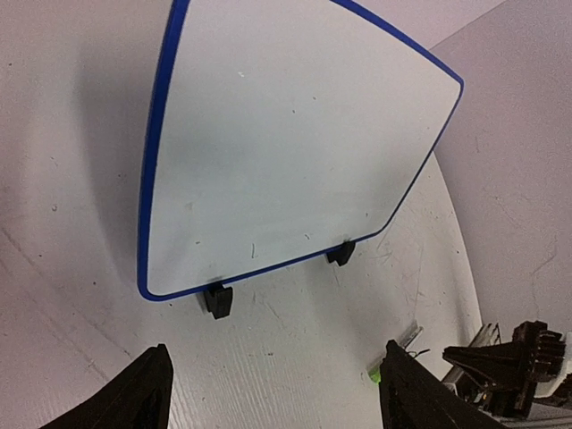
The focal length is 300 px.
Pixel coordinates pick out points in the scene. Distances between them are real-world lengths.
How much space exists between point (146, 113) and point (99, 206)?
0.345 ft

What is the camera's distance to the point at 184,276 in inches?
7.73

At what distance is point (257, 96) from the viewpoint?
14.0 centimetres

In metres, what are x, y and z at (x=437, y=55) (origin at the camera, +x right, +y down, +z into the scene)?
(0.444, -0.428, 0.697)

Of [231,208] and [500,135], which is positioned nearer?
[231,208]

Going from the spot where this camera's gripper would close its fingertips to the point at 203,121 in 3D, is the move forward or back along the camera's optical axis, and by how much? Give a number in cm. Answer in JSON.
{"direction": "forward", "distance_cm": 3.9}

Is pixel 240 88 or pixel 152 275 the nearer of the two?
pixel 240 88

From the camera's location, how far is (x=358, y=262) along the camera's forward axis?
14.72 inches

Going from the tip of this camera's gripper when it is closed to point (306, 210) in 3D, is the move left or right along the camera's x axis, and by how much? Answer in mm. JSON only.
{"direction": "right", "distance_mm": 21}

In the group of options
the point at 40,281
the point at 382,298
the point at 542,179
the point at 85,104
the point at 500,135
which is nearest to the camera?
the point at 40,281

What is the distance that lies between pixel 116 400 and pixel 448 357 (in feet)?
0.98

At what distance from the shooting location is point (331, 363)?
295 mm

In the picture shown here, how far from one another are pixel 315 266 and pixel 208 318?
0.443ft

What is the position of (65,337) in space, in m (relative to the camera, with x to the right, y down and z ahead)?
(-0.150, 0.090, 0.165)

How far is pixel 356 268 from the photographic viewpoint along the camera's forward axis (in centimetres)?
36.7

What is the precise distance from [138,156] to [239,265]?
13.1 centimetres

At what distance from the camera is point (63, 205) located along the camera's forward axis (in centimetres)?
19.4

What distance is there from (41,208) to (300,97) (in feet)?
0.66

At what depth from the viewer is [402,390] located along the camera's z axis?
0.08 metres

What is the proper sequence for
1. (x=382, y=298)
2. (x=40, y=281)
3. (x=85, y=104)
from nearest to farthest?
(x=40, y=281)
(x=85, y=104)
(x=382, y=298)

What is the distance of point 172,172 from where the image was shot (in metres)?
0.14

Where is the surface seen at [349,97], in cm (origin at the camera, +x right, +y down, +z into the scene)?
(4.5, -7.0, 18.0)

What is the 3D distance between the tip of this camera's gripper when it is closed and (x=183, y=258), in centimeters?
11.1

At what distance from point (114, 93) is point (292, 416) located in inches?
13.95

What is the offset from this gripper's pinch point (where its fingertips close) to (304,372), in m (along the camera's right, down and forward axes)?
(0.025, 0.110, 0.178)

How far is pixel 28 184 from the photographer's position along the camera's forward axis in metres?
0.18

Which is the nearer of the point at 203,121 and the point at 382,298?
the point at 203,121
